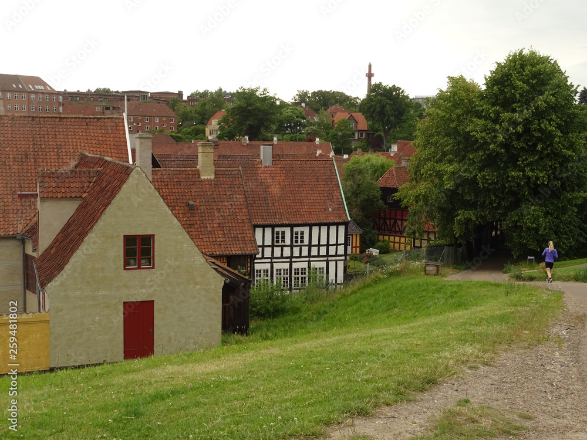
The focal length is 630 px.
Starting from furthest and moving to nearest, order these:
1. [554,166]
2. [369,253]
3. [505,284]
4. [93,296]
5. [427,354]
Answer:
[369,253] → [554,166] → [505,284] → [93,296] → [427,354]

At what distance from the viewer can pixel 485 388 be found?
11562 mm

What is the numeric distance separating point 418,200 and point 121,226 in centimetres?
2619

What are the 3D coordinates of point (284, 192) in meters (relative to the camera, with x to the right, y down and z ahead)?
(-0.50, -1.62, 36.78)

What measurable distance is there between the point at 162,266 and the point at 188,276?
2.95ft

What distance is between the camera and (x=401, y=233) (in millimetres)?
57125

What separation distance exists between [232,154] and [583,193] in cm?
4276

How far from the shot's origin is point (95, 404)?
1173 centimetres

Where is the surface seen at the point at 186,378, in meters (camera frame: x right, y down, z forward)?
(-2.24, 3.32, 13.22)

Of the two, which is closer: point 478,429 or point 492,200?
point 478,429

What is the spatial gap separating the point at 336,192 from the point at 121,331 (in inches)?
813

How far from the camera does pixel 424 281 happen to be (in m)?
26.5

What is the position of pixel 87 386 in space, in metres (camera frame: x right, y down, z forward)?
(-4.44, 3.58, 13.60)

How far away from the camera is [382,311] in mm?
24656

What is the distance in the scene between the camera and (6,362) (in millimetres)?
17109

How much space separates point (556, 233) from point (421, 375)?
22.0 meters

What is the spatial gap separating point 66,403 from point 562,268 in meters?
21.5

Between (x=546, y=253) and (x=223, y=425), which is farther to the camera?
(x=546, y=253)

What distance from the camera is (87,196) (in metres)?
21.3

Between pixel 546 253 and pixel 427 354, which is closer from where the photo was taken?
pixel 427 354

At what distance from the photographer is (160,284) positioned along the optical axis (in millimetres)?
19641

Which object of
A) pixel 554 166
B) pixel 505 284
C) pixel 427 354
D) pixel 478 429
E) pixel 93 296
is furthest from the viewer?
pixel 554 166

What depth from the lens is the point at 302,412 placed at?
411 inches
